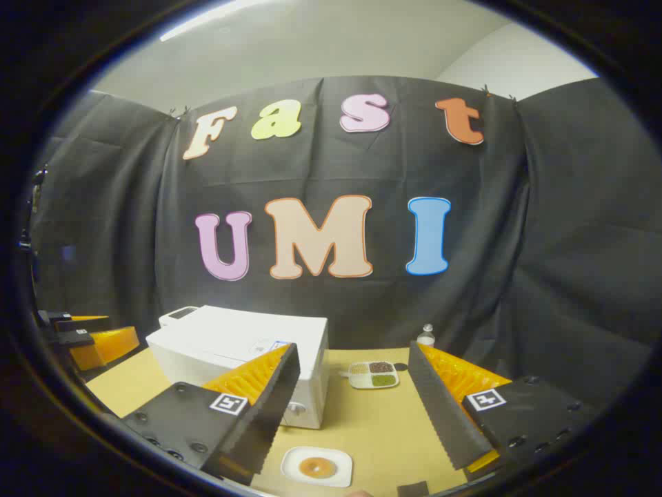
Input: What is the depth value of the microwave @ column 235, row 345?
Output: From where the picture was taken, the microwave @ column 235, row 345 is about 418 mm away.
Input: The spot at column 361, row 277 is how far from the camera?
Output: Seen from the camera, the spot at column 361, row 277 lies at a depth of 734 mm.
Input: Length of the straight line joining the spot at column 369, row 103 and the microwave @ column 235, row 345?
Output: The distance from the spot at column 369, row 103 to the microwave @ column 235, row 345 is 1001 mm.
Input: what depth is the spot at column 369, row 103 at
Output: The spot at column 369, row 103 is at a depth of 676 mm.
Input: Is it more than 2000 mm from the camera to the spot at column 226, row 136? True or false?
Output: False
Input: Could you estimate how much farther the spot at column 210, row 174 is from the camera than the spot at column 456, row 194?
Output: The difference in camera distance, the spot at column 210, row 174 minus the spot at column 456, row 194, is 106 mm.
Input: What's the spatial distance between the spot at column 210, row 174 and the spot at column 318, row 230?
Output: The distance separating the spot at column 210, row 174 and the spot at column 318, row 230 is roughly 551 mm.
